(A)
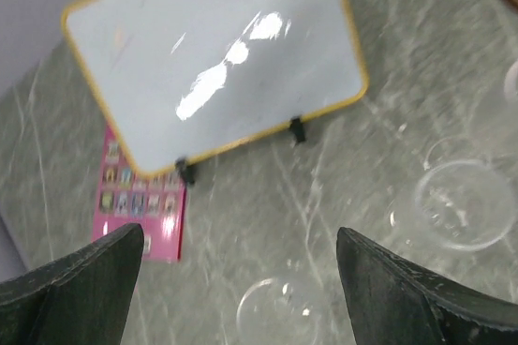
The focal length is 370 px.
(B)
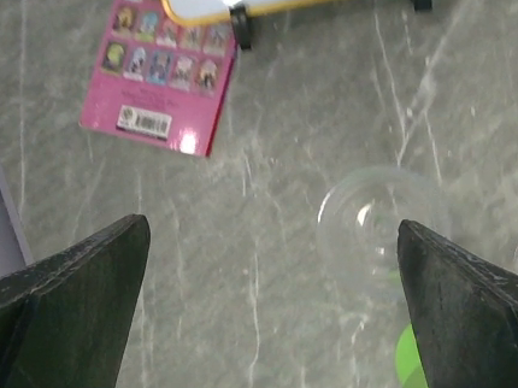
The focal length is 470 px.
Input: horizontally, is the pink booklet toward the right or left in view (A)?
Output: left
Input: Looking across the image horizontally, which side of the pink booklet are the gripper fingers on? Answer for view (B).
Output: right
